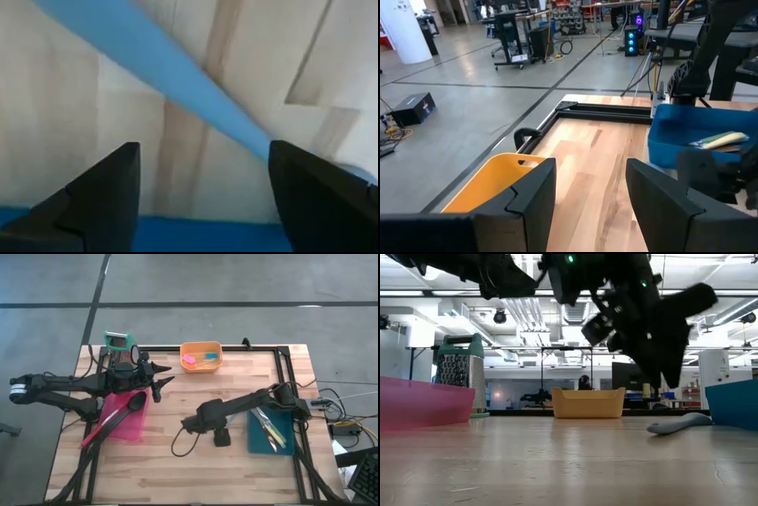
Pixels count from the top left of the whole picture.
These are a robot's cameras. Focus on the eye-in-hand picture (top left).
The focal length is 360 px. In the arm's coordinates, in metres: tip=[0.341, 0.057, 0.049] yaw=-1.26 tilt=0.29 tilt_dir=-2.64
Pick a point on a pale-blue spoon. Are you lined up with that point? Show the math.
Pale-blue spoon: at (125, 25)
Spot straight below the gripper: (195, 64)
Gap right in the picture ≈ -0.027 m
Gap up in the picture ≈ 0.019 m
Picture right, in the arm's axes = (cos(yaw), sin(yaw)) = (cos(-1.26), sin(-1.26)) = (0.306, -0.952)
Picture up, in the arm's axes = (-sin(yaw), cos(yaw)) = (0.952, 0.306)
Move = gap right × picture right + gap up × picture up = -0.027 × (0.306, -0.952) + 0.019 × (0.952, 0.306) = (0.010, 0.032) m
Goal = tip + move = (0.341, 0.057) + (0.010, 0.032) = (0.351, 0.089) m
Distance to move = √(0.010² + 0.032²) = 0.034 m
Lined up (within 0.02 m)? 0.034 ≥ 0.02, so no
